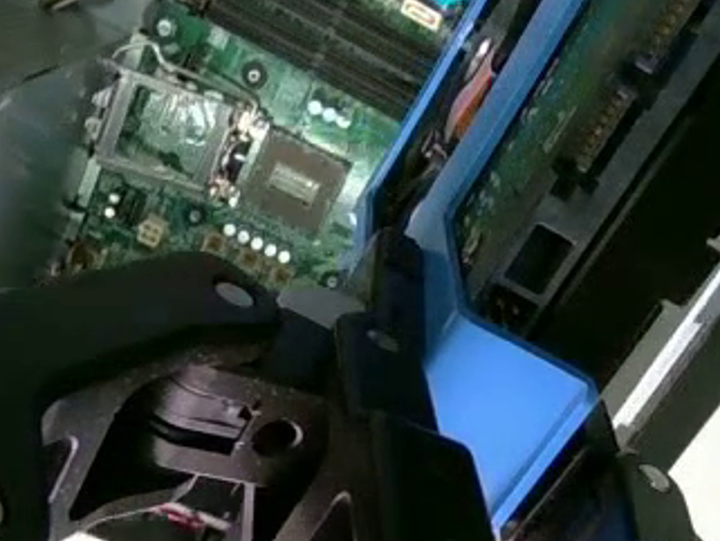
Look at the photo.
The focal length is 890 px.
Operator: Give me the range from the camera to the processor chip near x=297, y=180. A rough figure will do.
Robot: 43 cm
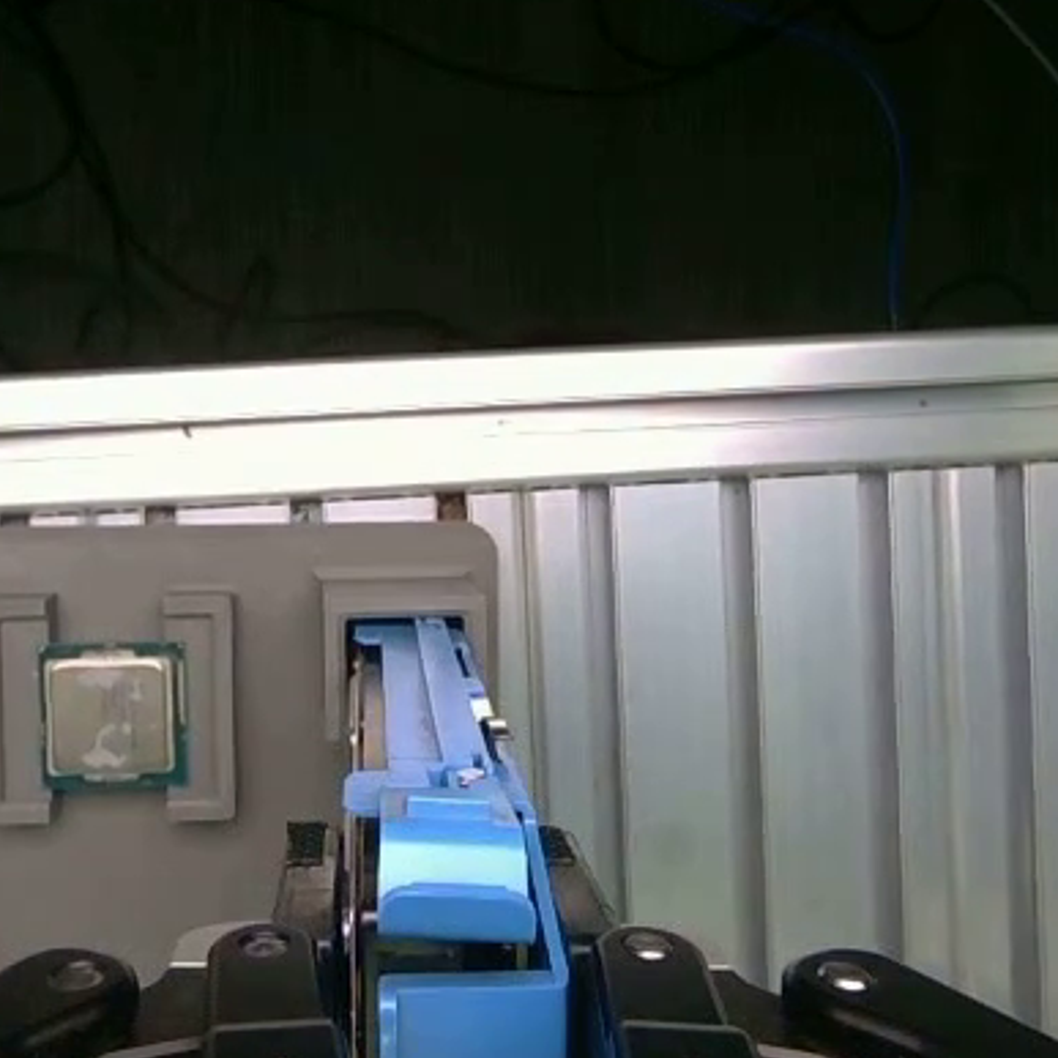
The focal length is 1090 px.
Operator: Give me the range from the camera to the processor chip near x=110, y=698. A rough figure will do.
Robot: 27 cm
